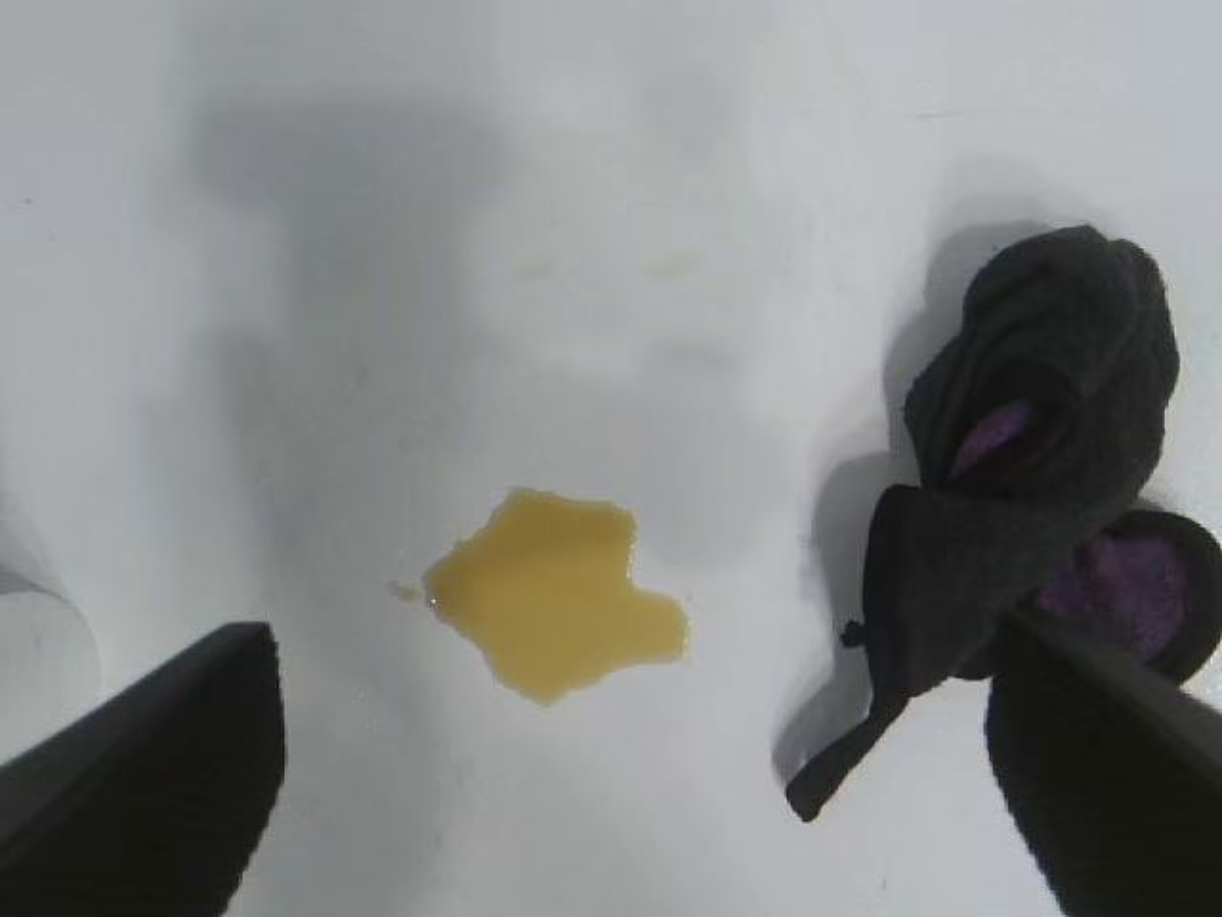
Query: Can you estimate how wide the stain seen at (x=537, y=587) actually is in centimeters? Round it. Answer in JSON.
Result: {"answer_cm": 6}
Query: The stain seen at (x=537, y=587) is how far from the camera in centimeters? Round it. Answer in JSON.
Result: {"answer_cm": 29}
